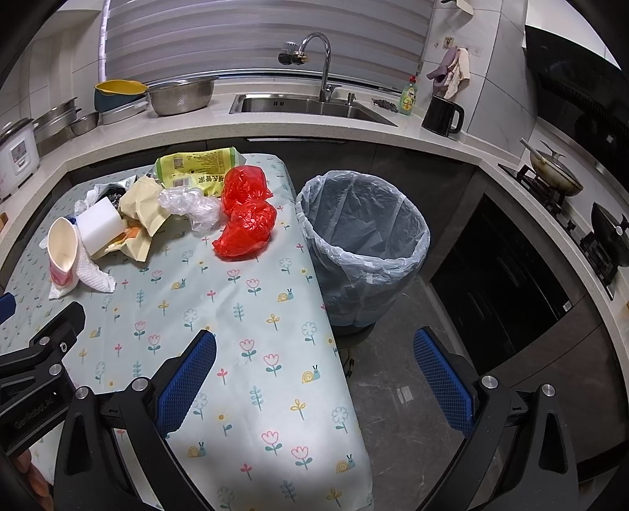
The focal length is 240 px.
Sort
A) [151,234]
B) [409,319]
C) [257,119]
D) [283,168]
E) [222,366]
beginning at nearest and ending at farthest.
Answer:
[222,366] → [151,234] → [283,168] → [257,119] → [409,319]

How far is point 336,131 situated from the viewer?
0.610 meters

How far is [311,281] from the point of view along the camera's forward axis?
304mm

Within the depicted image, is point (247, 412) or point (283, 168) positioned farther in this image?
point (283, 168)

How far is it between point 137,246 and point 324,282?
0.285m

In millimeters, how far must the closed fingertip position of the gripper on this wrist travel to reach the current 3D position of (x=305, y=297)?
157

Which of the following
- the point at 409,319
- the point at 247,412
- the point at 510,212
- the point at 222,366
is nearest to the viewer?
the point at 247,412

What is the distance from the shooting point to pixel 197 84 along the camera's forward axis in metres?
0.550

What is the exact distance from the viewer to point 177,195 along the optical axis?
11.38 inches

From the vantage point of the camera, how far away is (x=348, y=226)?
0.578 metres

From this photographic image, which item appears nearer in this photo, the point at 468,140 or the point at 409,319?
the point at 468,140

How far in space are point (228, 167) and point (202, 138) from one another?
0.845ft

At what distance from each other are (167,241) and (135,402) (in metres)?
0.318

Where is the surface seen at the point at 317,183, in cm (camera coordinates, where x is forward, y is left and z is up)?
(45.8, -0.4, 15.8)

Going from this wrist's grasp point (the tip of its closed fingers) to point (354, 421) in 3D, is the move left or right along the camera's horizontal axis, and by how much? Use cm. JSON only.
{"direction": "right", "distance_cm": 3.6}

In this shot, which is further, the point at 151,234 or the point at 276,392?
the point at 151,234

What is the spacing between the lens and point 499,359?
2.538 ft

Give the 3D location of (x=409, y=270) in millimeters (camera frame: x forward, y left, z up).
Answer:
(350, -141, -9)

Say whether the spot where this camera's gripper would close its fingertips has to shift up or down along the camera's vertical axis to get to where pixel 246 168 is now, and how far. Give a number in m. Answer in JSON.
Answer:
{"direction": "up", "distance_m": 0.170}

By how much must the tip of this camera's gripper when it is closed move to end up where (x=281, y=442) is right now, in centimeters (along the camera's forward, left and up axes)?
(4.5, 3.2, -12.2)

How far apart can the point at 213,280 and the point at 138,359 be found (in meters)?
0.135

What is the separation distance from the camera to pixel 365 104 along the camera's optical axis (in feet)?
3.193

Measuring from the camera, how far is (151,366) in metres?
0.197

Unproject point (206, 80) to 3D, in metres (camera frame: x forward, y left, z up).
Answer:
(0.563, 0.354, 0.597)

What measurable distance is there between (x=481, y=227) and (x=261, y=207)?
0.956 metres

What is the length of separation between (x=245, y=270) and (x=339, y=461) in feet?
0.794

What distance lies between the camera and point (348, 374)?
939mm
